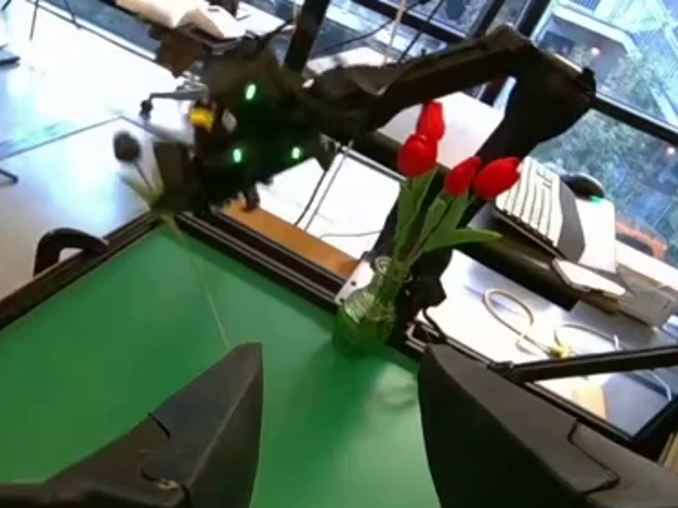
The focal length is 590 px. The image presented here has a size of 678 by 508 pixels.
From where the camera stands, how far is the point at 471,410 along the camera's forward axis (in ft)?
0.264

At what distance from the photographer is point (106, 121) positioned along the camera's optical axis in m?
2.786

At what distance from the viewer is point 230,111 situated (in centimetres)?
56.9

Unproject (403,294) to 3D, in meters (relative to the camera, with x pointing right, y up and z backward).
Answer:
(0.082, -0.052, -0.778)

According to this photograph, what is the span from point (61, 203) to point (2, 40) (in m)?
1.478

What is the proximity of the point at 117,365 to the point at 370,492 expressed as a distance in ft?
0.975

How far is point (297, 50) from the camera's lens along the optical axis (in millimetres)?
1165

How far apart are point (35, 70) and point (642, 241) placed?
11.327 ft

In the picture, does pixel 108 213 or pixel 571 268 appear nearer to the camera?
pixel 571 268

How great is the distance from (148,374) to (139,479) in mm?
593

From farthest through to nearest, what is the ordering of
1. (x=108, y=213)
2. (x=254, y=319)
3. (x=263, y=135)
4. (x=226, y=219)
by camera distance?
1. (x=108, y=213)
2. (x=226, y=219)
3. (x=254, y=319)
4. (x=263, y=135)

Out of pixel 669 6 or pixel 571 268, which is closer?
pixel 571 268

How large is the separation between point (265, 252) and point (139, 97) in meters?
2.588

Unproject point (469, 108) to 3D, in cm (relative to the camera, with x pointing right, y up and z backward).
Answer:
(29.8, 33.8, -142.0)

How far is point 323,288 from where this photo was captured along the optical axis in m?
0.857

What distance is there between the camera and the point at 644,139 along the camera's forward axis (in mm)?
3314

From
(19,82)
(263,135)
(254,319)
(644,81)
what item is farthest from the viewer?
(644,81)

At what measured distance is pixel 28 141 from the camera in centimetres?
239.7

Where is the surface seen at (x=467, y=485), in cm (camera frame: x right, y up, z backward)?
(1.8, -3.2, -8.3)

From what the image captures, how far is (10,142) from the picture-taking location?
233.2 cm

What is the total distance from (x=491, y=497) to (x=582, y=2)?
3.540 m

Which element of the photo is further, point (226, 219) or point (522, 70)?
point (226, 219)

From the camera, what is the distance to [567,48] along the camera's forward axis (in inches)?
127.95
